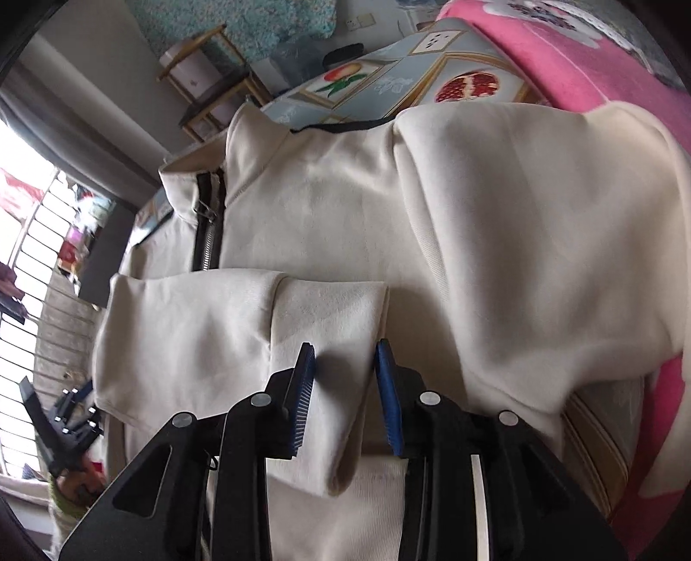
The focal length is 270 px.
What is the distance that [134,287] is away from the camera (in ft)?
0.867

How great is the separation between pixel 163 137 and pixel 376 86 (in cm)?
151.6

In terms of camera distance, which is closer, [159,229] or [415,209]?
[415,209]

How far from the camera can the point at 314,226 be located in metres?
0.185

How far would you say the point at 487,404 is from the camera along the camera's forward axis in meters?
0.091

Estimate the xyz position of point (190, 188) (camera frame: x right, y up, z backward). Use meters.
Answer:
(-0.170, 0.108, -0.248)

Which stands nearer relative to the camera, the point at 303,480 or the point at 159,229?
the point at 303,480

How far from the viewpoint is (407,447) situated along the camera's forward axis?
0.066 metres

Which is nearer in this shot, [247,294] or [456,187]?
[456,187]

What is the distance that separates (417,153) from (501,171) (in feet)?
0.156

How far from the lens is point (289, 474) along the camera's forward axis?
11.2 cm

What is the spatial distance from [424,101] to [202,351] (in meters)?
0.285

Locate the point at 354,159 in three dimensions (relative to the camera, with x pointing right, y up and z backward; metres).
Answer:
(0.010, 0.098, -0.190)

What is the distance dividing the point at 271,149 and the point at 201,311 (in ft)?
0.527

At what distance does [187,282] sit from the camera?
0.718 ft

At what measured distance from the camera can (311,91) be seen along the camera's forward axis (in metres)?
0.302

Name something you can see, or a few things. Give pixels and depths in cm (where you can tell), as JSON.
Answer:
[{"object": "pink blanket", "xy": [582, 64]}, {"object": "jacket", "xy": [345, 207], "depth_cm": 17.9}, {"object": "sleeve cuff", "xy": [328, 311], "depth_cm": 13.7}]

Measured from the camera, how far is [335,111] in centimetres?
25.6
